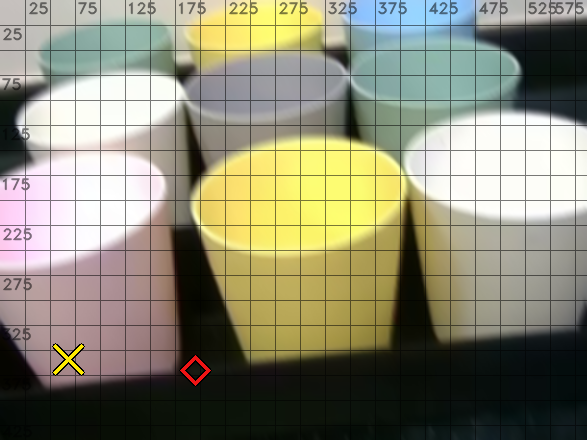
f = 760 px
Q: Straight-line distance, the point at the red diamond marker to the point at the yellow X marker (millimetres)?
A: Approximately 49 mm.
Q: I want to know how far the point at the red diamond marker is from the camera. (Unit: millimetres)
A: Approximately 265 mm.
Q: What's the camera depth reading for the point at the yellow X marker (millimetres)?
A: Approximately 277 mm.
